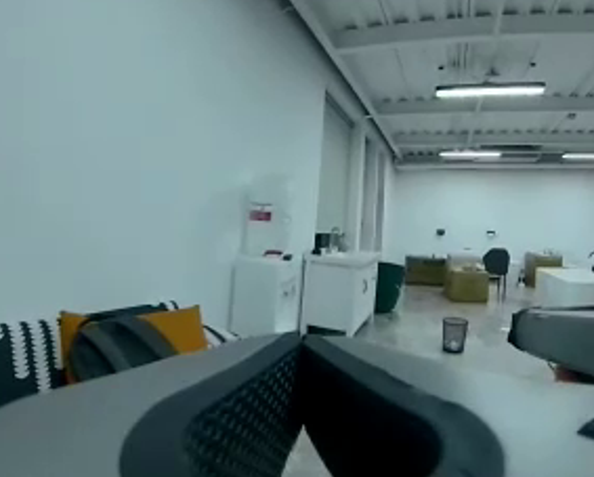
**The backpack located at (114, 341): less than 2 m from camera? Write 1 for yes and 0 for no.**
1

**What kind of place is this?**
A large indoor room with white walls

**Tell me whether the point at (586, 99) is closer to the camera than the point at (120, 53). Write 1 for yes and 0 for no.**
0

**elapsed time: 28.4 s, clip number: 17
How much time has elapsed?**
28.4 s

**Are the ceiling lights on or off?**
The ceiling lights are on.

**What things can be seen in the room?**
Ceiling lights, white cabinets, a wastebasket, an orange cushion, a dark chair and some low furniture

